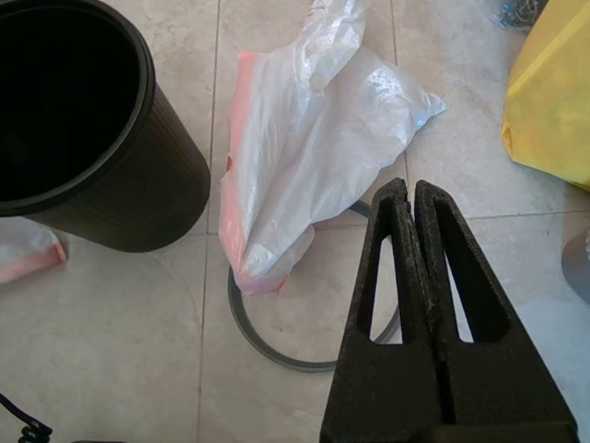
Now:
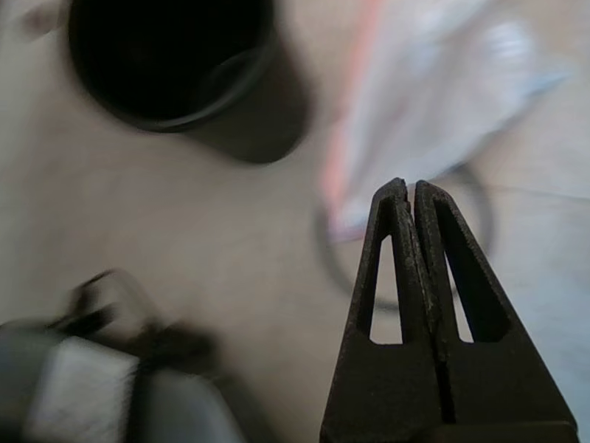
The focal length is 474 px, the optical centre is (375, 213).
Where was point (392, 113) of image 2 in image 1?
[284, 157]
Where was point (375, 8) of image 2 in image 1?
[251, 68]
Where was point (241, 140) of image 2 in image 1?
[129, 215]
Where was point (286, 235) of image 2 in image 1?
[197, 315]
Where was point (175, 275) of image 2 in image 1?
[73, 388]
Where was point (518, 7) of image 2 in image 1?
[387, 58]
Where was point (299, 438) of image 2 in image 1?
out of view
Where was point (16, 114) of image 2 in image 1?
out of view
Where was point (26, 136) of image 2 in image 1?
out of view
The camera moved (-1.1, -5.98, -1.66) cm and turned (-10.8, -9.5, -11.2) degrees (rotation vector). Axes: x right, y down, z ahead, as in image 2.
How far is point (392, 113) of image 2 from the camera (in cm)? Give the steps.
Same point in image 1: (284, 157)
Lens distortion: small
Without the rotation = (284, 157) rotated by (10.8, 9.5, 11.2) degrees = (383, 56)
Disparity in y = 56 - 113 = -57 px
Pixels from centre = 56 - 213 = -157 px
Depth = (focal length * move down - pixels from centre * move ahead) / disparity = (474 * (-5.98) - (-157) * (-1.66)) / (-57) = (-2834.52 - 260.62) / (-57) = -3095.14 / (-57) = 54.3 cm
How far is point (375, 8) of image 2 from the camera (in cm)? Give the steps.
Same point in image 1: (251, 68)
Lens distortion: small
Without the rotation = (251, 68) rotated by (10.8, 9.5, 11.2) degrees = (366, -47)
Disparity in y = -47 - 8 = -55 px
Pixels from centre = -47 - 213 = -260 px
Depth = (focal length * move down - pixels from centre * move ahead) / disparity = (474 * (-5.98) - (-260) * (-1.66)) / (-55) = (-2834.52 - 431.6) / (-55) = -3266.12 / (-55) = 59.4 cm
